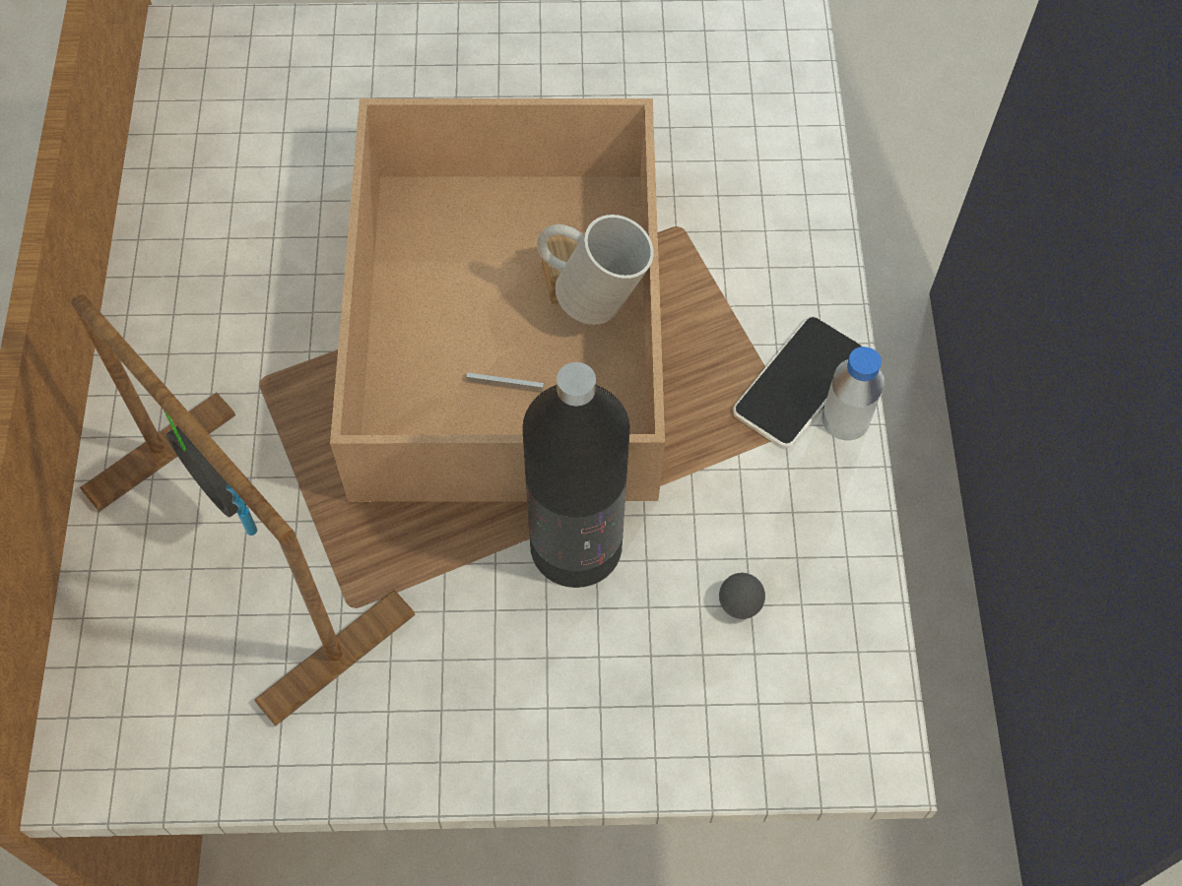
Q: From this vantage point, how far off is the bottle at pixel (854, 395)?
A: 1.40 metres
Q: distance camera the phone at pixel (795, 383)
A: 1.50 metres
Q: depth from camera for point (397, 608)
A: 1.37 metres
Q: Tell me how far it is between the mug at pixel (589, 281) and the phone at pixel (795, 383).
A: 0.24 metres
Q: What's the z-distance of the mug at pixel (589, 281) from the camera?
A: 1.41 metres
